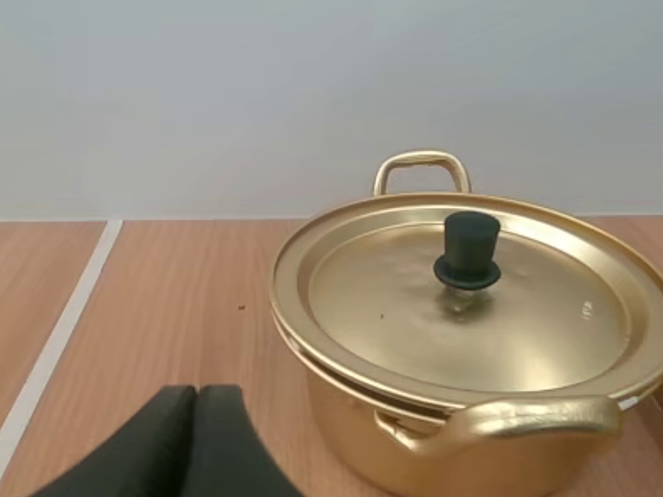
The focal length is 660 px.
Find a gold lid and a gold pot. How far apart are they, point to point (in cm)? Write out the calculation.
Gold lid: at (578, 318), depth ≈ 26.0 cm
Gold pot: at (477, 355), depth ≈ 24.3 cm
Offset across the image ≈ 4.7 cm
Depth offset = 26.0 - 24.3 = 1.7 cm
Total distance = sqrt(offset across the image^2 + depth offset^2) = sqrt(4.7^2 + 1.7^2) = 5.0 cm
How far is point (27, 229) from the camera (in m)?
0.50
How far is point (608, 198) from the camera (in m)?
0.48
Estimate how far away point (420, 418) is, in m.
0.22
